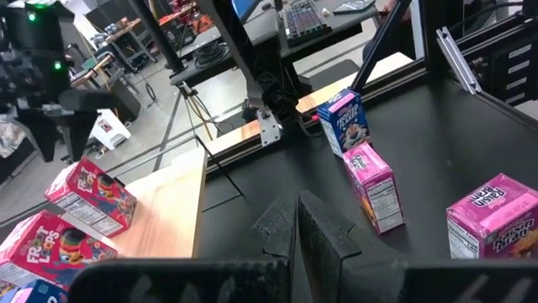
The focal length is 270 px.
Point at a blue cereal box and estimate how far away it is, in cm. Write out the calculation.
Pixel: (340, 113)
Edge pixels: (324, 131), (364, 114)
Size in pixels = √((364 - 324)² + (131 - 114)²) = 43 px
True size ≈ 8.1 cm
Distance from the camera = focal length × true size / size in pixels = 270 × 8.1 / 43 = 50.9 cm
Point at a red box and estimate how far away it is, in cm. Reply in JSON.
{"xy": [47, 249], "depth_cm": 32.7}
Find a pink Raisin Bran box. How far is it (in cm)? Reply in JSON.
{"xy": [492, 219], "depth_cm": 24.8}
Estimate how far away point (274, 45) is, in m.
0.973
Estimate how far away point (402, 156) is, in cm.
49.7
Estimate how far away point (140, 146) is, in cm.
322.8
